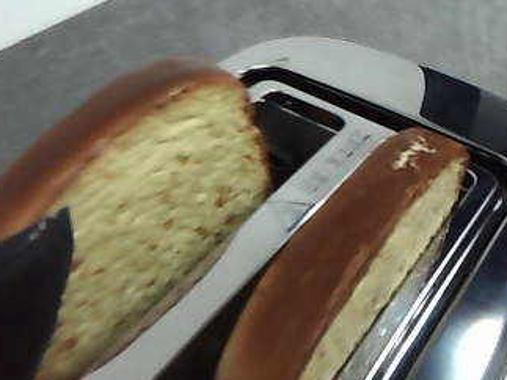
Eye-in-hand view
What's the camera's distance to the bread @ (156, 212)?
approximately 0.222 m
Within 0.027 m, is the end effector aimed at the bread @ (156, 212)? Write 1 for yes and 0 for no.
0
